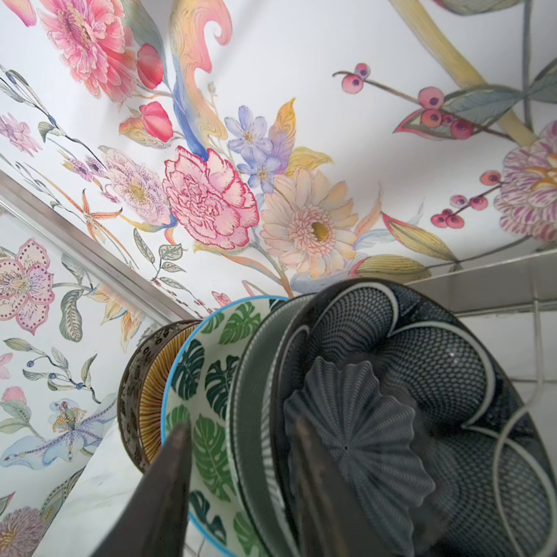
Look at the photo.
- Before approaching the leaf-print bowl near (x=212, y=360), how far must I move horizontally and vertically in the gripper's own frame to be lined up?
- left 0.6 in, then down 1.5 in
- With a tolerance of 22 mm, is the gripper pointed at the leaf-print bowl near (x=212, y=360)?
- nope
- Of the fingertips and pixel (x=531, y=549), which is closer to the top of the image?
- the fingertips
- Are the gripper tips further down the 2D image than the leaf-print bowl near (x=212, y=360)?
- yep
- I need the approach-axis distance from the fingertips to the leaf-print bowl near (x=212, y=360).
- roughly 2.9 in
